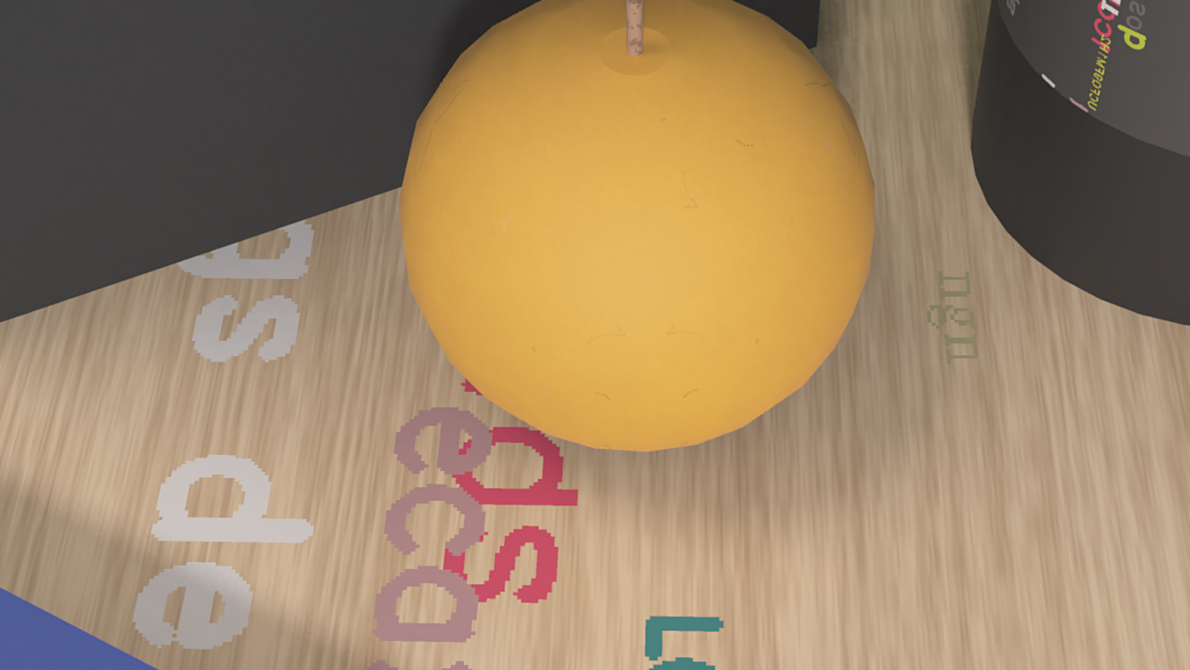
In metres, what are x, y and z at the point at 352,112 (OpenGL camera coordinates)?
(-0.044, 0.041, -0.382)

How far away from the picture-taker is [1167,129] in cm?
34.3

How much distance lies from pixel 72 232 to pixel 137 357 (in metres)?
0.025

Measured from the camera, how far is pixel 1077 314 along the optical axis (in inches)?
14.80

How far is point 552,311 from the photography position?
0.312 meters

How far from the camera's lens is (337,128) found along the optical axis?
0.383m

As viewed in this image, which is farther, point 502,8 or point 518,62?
point 502,8

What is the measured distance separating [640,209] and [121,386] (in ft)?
0.374

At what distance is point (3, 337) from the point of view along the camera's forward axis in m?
0.378

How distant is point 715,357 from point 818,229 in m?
0.025

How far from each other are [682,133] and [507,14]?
0.083 meters

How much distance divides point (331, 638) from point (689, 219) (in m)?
0.090

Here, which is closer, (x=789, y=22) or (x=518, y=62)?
(x=518, y=62)

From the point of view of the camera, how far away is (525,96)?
1.036 ft

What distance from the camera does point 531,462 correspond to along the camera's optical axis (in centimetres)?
35.7

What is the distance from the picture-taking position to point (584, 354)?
0.314 metres

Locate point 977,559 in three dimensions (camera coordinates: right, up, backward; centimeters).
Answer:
(6.3, -3.7, -34.2)

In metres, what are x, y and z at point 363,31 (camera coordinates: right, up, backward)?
(-0.041, 0.054, -0.370)

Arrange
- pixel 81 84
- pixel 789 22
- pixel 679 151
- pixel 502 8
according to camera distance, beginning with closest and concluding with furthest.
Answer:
pixel 679 151 < pixel 81 84 < pixel 502 8 < pixel 789 22

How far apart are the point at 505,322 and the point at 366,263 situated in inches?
3.05

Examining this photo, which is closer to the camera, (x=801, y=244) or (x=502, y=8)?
(x=801, y=244)

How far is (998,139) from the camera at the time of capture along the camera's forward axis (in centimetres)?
38.2

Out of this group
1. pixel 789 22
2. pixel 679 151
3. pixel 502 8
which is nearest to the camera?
pixel 679 151
